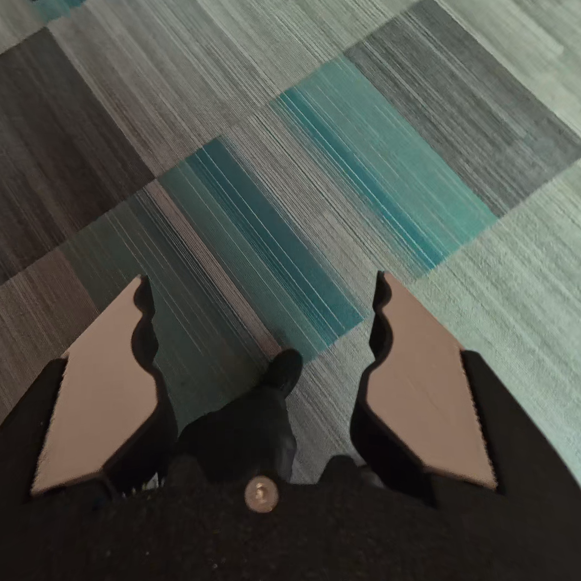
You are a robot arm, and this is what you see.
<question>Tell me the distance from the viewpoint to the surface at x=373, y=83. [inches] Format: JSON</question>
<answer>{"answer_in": 50.9}</answer>
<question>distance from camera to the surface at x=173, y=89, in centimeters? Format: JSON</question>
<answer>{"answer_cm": 124.8}</answer>
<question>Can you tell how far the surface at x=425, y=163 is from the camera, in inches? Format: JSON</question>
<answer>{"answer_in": 48.5}</answer>
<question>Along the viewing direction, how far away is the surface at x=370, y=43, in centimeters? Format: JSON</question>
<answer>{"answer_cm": 132.9}</answer>
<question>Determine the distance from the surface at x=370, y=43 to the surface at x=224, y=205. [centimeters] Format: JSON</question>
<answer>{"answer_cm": 92.0}</answer>
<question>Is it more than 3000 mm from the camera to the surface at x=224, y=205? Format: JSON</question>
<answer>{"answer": false}</answer>
